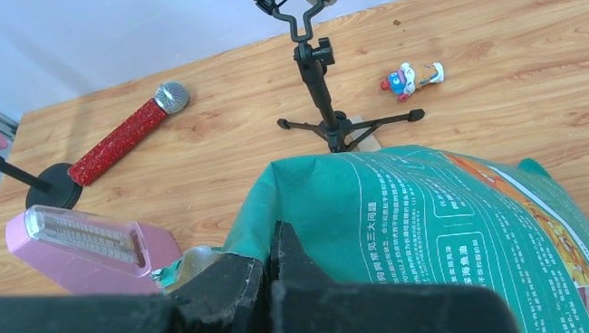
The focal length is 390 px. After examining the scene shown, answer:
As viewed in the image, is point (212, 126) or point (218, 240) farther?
point (212, 126)

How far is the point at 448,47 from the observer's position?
0.551 metres

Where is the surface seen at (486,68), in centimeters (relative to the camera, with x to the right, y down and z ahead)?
(25.2, -12.9, 51.6)

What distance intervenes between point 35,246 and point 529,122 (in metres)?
0.551

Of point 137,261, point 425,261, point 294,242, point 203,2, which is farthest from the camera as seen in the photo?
point 203,2

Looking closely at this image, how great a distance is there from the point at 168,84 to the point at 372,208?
1.774ft

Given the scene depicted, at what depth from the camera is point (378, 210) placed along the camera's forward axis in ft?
0.538

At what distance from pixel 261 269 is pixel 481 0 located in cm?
61.4

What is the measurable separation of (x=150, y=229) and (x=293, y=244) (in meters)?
0.443

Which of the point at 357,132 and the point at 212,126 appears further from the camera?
the point at 212,126

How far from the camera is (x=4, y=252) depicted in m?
0.636

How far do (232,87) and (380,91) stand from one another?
244 mm

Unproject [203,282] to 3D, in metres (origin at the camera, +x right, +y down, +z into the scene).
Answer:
(-0.020, 0.026, 0.086)

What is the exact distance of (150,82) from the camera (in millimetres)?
721

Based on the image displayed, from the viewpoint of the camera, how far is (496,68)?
512 millimetres

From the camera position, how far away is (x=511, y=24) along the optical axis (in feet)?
1.761

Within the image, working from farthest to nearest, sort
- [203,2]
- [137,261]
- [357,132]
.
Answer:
[203,2]
[357,132]
[137,261]

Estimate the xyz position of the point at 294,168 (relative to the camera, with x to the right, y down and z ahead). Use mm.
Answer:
(0, 1, 159)

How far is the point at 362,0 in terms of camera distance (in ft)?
2.055

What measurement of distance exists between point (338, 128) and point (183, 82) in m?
0.356

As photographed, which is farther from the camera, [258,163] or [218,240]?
[258,163]

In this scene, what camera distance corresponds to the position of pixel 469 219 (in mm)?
165

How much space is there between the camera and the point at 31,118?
0.792 meters
